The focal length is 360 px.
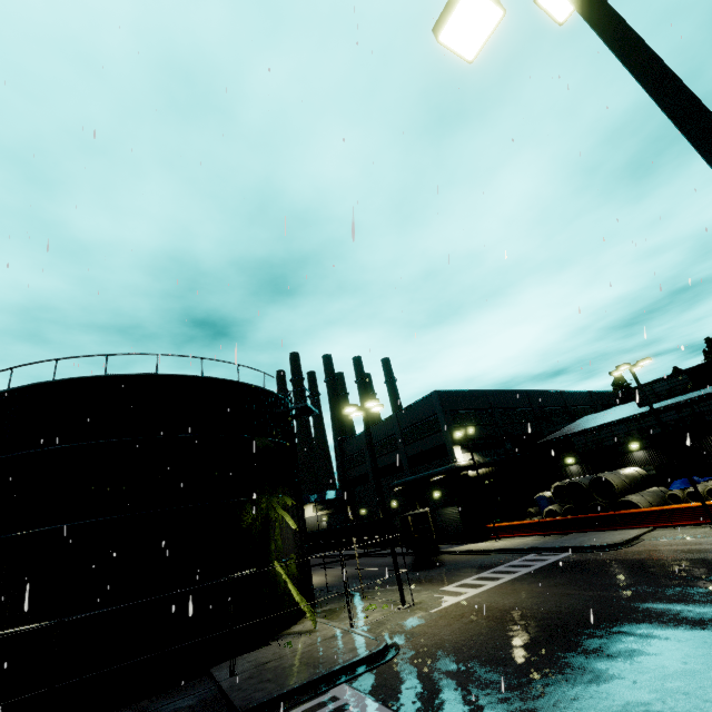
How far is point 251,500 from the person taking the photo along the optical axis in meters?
17.6

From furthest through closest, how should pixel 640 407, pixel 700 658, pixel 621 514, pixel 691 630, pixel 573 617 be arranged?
pixel 640 407 > pixel 621 514 > pixel 573 617 > pixel 691 630 > pixel 700 658

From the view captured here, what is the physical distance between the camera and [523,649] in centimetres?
1052

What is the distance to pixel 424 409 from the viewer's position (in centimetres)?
4075

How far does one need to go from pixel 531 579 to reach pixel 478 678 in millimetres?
10380

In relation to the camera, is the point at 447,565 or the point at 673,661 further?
the point at 447,565

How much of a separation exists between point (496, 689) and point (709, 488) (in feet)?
79.0

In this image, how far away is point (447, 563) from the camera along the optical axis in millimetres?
26594

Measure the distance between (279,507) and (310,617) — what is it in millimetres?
4927

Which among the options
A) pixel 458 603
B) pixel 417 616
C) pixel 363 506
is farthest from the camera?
pixel 363 506

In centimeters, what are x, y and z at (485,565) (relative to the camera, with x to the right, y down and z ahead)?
(841, 1360, 2309)

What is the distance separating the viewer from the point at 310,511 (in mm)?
73375

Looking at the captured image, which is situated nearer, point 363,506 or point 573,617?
point 573,617

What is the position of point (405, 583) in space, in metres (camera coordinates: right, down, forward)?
(3.16, 14.51, 22.70)

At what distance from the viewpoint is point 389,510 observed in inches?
1805

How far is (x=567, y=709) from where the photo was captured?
7.45 meters

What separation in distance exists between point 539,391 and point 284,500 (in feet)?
135

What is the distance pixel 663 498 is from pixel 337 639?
26.6m

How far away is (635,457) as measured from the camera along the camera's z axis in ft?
102

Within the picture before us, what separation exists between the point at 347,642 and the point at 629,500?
23074mm

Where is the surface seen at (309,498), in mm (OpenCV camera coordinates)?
(-10164, 31472, 78375)

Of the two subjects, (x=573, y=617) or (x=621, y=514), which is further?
(x=621, y=514)

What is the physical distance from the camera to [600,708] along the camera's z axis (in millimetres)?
7273
